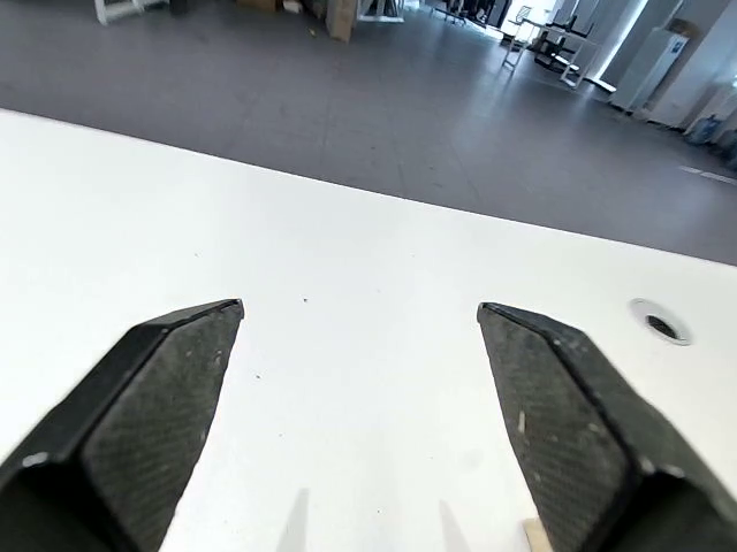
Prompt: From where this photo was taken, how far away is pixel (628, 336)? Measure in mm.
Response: 345 millimeters

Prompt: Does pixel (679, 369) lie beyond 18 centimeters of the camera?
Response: yes

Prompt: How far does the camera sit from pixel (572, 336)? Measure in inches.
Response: 2.7 inches

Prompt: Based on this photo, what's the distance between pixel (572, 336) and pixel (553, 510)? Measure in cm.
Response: 3.2 centimeters

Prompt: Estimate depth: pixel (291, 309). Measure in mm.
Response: 273 millimeters

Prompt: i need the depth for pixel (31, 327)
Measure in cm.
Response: 21.5 centimeters

